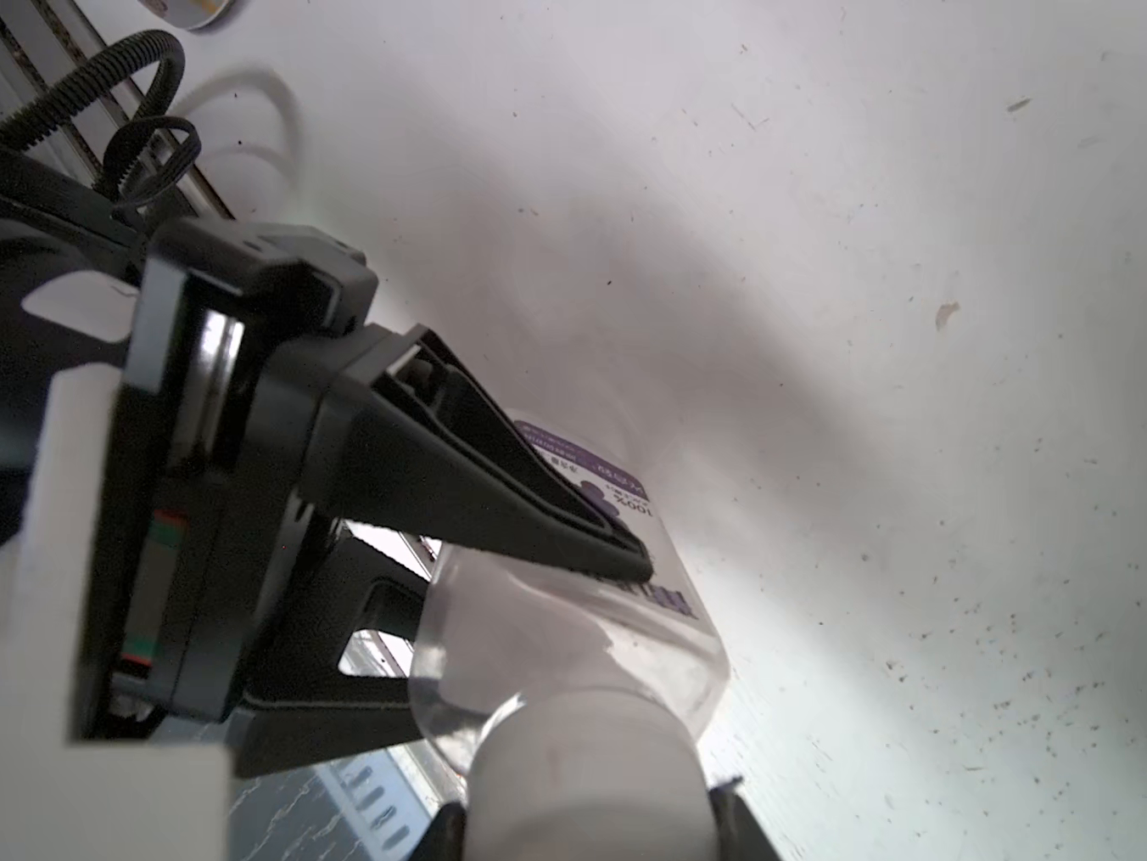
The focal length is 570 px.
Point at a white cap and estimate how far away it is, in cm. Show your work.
Location: (592, 846)
Edge pixels: (465, 832), (715, 832)
Span in pixels = 715 - 465 = 250 px
Physical span ~ 3.6 cm
Distance from the camera = focal length * physical span / span in pixels = 570 * 3.6 / 250 = 8.2 cm
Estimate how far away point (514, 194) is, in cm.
27.3
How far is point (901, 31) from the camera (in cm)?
23.5
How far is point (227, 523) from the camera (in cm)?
9.7
